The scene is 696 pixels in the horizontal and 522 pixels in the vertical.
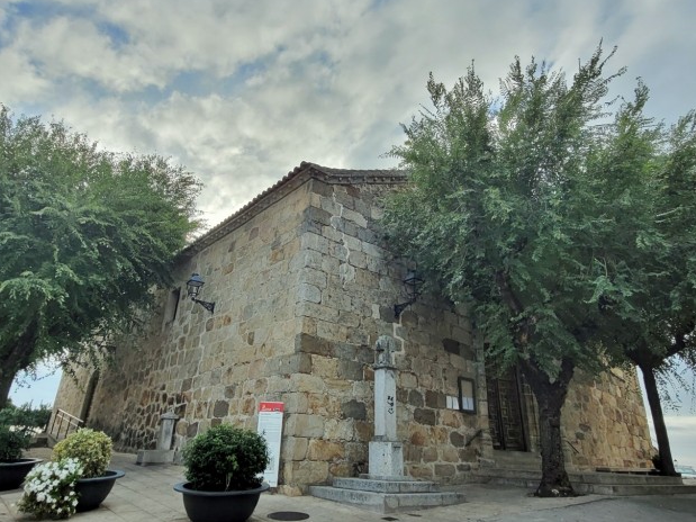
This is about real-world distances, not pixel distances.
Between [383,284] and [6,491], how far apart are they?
674cm

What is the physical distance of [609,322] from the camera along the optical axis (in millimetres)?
7314

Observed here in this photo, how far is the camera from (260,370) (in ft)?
25.6

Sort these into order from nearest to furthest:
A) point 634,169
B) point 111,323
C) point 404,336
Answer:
point 634,169
point 404,336
point 111,323

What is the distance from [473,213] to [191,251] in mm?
7658

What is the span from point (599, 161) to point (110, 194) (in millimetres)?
8872

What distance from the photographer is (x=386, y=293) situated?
8.75 m

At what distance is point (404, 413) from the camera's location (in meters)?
8.24

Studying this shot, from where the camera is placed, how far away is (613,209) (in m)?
6.48

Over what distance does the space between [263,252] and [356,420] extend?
11.7 ft

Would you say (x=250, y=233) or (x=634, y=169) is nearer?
(x=634, y=169)

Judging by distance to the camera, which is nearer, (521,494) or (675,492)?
(521,494)

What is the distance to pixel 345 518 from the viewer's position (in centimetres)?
538

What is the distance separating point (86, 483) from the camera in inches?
207

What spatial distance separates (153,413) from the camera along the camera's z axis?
1076 cm

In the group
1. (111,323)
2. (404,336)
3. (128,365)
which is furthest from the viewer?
(128,365)

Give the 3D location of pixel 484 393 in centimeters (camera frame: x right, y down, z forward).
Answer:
(284, 274, 973)

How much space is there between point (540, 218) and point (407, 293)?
3246 mm

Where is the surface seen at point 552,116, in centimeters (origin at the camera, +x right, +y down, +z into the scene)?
(309, -219, 689)

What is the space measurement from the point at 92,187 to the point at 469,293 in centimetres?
747

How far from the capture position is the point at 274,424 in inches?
273

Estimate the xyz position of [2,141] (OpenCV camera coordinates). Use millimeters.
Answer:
(-6858, -2390, 8902)

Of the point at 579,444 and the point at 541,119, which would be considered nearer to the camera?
the point at 541,119
